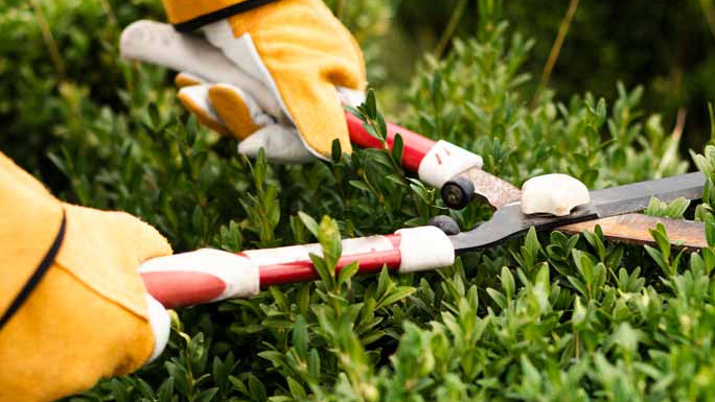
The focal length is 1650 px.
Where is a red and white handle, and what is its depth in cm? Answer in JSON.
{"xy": [283, 267], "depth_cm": 96.3}
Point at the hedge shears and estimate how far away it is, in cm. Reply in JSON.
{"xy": [488, 234], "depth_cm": 100.8}
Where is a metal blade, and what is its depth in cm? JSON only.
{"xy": [636, 202], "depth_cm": 102.0}
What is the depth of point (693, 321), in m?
0.895
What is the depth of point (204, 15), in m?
1.137
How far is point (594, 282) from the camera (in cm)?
96.3
